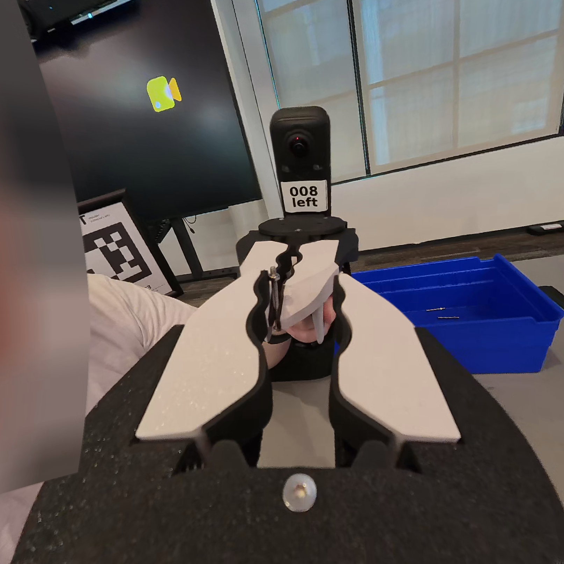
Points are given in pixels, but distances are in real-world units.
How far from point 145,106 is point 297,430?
70.49 inches

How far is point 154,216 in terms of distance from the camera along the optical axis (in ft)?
6.040

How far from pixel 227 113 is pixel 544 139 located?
2.525m

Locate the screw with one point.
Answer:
(274, 299)

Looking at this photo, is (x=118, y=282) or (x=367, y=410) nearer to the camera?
(x=367, y=410)

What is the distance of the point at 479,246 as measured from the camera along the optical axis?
2.445 m

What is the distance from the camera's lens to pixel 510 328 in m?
0.331

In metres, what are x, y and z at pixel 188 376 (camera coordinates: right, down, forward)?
(-0.024, 0.025, 0.074)

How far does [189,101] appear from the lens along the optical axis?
152.8 cm

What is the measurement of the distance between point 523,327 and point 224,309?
0.397 meters

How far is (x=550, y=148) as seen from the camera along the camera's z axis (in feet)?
7.231

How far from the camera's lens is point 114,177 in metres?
1.775

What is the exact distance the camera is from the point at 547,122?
2.208 metres

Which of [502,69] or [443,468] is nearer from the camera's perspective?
[443,468]

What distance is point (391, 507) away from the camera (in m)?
0.043

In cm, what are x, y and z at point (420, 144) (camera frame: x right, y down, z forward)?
(124.5, -121.8, 249.9)

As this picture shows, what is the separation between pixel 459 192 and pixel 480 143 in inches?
15.92

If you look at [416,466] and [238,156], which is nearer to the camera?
[416,466]
